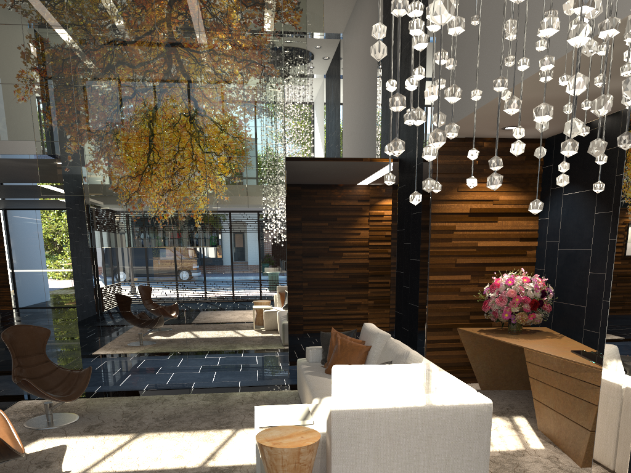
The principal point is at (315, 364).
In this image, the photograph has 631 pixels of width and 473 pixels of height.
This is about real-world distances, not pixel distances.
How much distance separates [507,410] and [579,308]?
1.28m

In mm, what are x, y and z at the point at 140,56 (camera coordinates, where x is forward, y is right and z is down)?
(5699, -1874, -3302)

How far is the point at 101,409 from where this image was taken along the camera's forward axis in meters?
5.53

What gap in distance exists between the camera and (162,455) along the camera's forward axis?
4.27 metres

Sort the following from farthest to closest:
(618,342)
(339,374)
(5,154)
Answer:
(5,154)
(339,374)
(618,342)

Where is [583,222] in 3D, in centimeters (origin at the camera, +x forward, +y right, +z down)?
(529, 267, -141)

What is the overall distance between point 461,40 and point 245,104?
2.35 meters

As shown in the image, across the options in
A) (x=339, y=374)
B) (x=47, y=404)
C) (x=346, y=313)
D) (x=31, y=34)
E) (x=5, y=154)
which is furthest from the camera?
(x=346, y=313)

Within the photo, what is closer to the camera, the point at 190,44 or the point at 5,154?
the point at 190,44

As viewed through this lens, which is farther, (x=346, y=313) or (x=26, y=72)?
(x=346, y=313)

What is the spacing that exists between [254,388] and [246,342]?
1234 millimetres

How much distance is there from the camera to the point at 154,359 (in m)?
7.31

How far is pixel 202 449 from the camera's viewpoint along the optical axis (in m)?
4.39

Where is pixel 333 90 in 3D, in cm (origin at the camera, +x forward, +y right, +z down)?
(685, 23, -352)

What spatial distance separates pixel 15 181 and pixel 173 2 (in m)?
5.07

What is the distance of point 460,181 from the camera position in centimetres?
591

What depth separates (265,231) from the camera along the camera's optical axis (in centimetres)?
712

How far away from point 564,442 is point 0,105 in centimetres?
647

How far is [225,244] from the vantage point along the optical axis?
710cm

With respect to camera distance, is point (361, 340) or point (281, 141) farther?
point (281, 141)

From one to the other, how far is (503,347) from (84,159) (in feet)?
16.8

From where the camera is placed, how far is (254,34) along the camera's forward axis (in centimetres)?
578

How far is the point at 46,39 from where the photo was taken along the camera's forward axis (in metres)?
5.57
